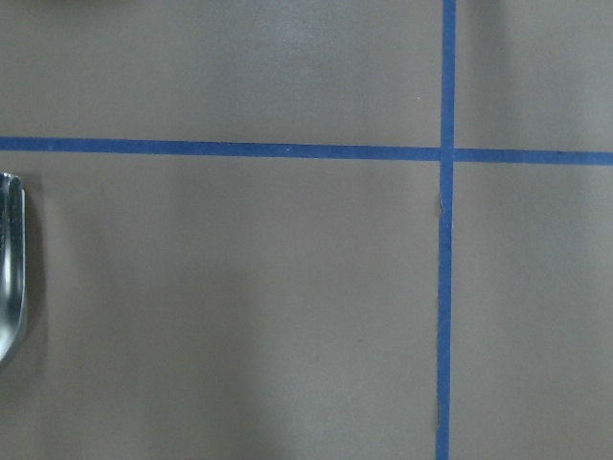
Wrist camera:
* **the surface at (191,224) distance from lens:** 32cm
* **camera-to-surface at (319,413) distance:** 33cm
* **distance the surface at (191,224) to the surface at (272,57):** 14cm
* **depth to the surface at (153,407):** 32cm
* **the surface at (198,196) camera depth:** 32cm
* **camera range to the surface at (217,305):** 32cm
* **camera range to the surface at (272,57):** 33cm
